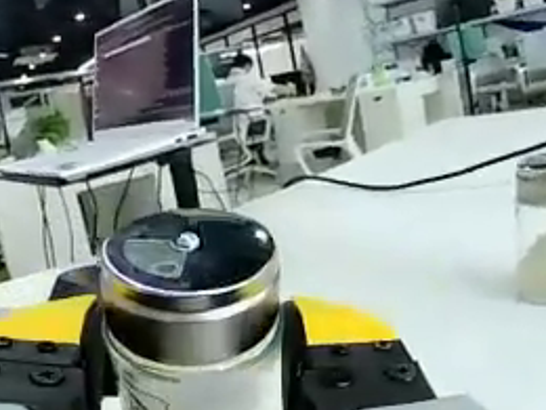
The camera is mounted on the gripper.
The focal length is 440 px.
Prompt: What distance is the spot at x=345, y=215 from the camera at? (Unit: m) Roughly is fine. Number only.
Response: 0.55

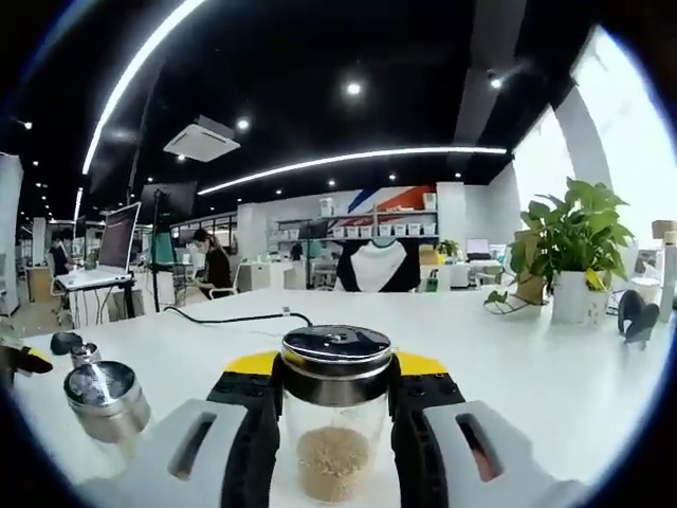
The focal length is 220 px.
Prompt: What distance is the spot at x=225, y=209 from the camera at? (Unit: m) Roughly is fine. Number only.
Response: 5.36

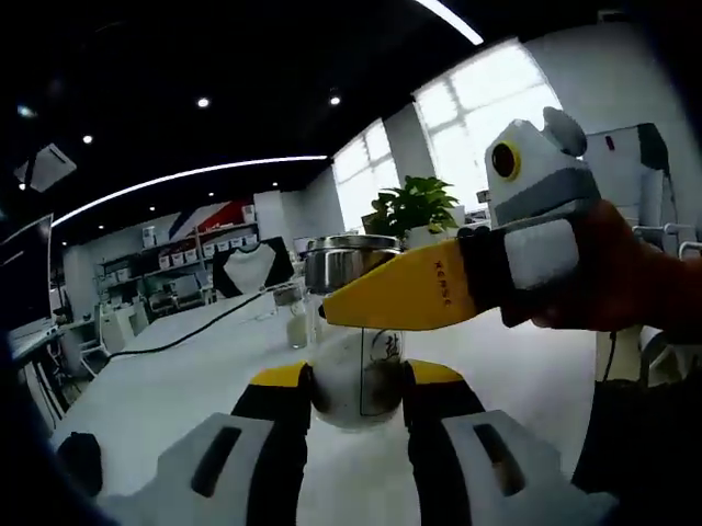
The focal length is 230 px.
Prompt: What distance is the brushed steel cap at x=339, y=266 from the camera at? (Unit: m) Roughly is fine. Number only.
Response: 0.09

